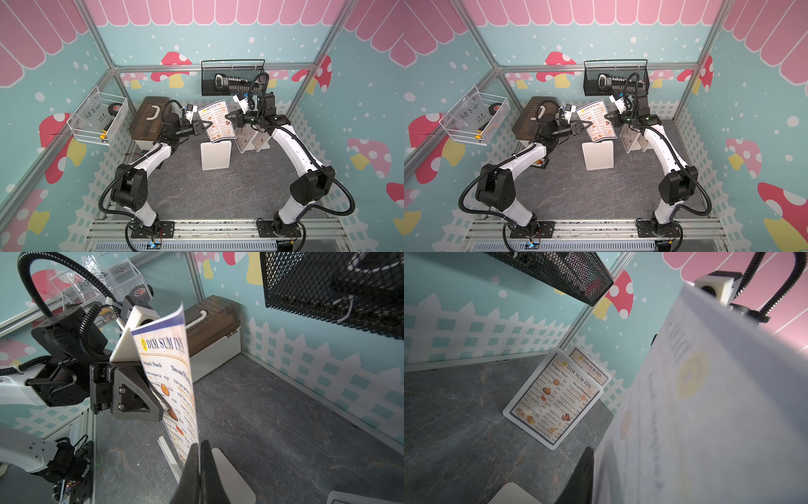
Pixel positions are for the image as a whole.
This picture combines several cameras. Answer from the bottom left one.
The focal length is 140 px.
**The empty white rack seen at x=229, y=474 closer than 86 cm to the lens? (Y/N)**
Y

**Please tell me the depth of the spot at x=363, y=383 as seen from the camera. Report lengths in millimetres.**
336 mm

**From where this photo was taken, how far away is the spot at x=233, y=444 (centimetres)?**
42 cm

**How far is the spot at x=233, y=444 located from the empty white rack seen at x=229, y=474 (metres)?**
0.07 m

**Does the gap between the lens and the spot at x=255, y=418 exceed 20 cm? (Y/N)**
Y

